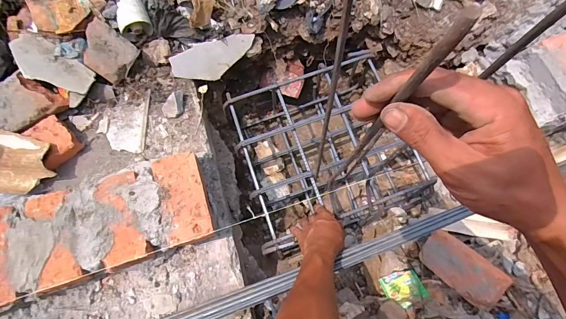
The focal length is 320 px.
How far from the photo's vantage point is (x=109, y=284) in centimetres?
57.9

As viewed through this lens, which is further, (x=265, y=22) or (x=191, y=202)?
(x=265, y=22)

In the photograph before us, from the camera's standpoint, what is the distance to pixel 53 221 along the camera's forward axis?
21.00 inches

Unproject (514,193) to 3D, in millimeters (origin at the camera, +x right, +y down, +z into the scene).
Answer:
(143, 21, 200)

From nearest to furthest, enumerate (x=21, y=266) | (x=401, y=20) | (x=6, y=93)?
(x=21, y=266) < (x=6, y=93) < (x=401, y=20)

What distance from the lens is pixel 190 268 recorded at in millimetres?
594

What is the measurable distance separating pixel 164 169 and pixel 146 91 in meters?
0.21

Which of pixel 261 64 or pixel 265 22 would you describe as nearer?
pixel 265 22

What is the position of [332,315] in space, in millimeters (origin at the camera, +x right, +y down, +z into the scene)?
(58, 182, 378)

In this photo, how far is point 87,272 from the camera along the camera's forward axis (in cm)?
52.2

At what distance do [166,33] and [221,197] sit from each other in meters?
0.37

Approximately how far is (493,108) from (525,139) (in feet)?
0.09

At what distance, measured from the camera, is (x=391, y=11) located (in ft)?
2.52

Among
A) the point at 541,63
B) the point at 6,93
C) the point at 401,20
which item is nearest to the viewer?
the point at 6,93

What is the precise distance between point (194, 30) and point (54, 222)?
17.64 inches

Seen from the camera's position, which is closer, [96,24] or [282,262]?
[96,24]

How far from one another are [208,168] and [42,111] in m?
0.33

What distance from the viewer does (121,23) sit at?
660 millimetres

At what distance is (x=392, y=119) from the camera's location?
0.719ft

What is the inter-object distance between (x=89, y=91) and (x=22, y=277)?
35.0 centimetres

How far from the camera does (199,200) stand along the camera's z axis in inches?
21.94

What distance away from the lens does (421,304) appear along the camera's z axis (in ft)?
2.03

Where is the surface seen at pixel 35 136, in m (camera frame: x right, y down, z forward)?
(-0.469, -0.043, 0.614)
